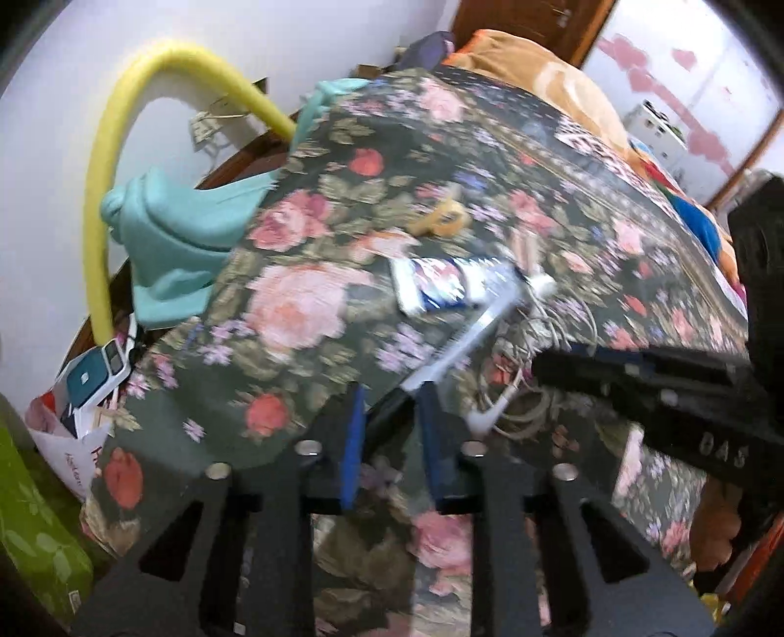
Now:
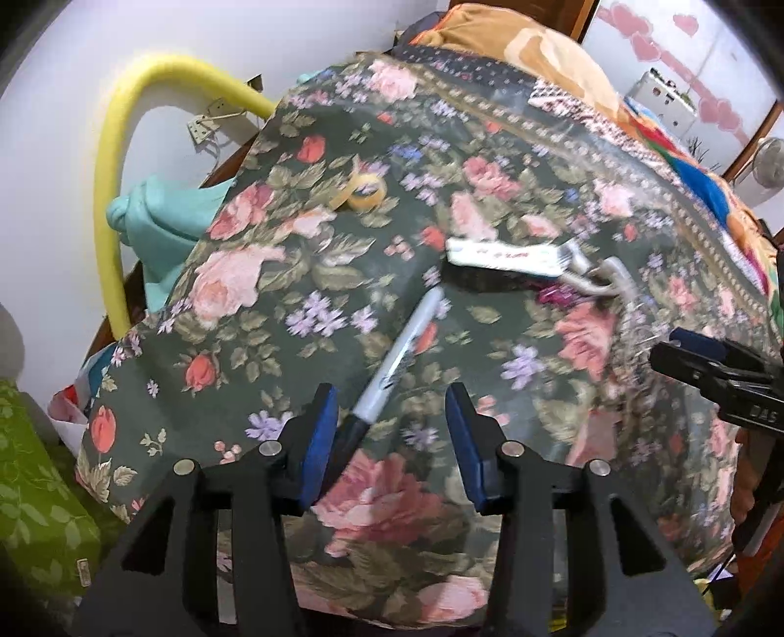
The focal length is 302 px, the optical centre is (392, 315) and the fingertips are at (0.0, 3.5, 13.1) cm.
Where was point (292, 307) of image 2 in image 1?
[382, 340]
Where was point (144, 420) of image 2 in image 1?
[184, 471]
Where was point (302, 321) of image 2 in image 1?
[394, 356]
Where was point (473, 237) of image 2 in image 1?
[536, 273]
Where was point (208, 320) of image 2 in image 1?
[282, 352]
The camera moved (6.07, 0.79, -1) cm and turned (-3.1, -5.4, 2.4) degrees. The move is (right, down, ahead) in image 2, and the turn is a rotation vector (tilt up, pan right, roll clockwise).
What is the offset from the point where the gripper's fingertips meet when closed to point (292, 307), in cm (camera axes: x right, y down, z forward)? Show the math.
Match in image 1: (382, 340)
Lens distortion: small
Corrected for the turn = (382, 340) rotated by (3.1, 5.4, -2.4) degrees = (411, 323)
Shift in x = 411 - 292 = 119 px
Pixels from centre = 411 - 392 = 19 px
Depth = (focal length * move right - pixels from centre * move ahead) / shift = (302 * 6.07 - 19 * (-1)) / 119 = (1833.14 - (-19)) / 119 = 1852.14 / 119 = 15.6 cm
Right of the camera ≈ -5.4 cm
Down from the camera ≈ -0.4 cm
Offset = (right, down, depth) - fingertips = (-5.4, -0.4, 15.6) - (0.0, 3.5, 13.1) = (-5.4, -3.9, 2.5) cm
Between the fingers? no
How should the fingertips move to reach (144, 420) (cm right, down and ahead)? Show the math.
Match in image 1: (184, 471)
Lens distortion: too large to triangulate
Depth by eye ≈ 12.0 cm
Right of the camera ≈ -14.1 cm
Down from the camera ≈ 6.0 cm
Offset = (right, down, depth) - fingertips = (-14.1, 6.0, 12.0) - (0.0, 3.5, 13.1) = (-14.1, 2.5, -1.1) cm
Between the fingers? no
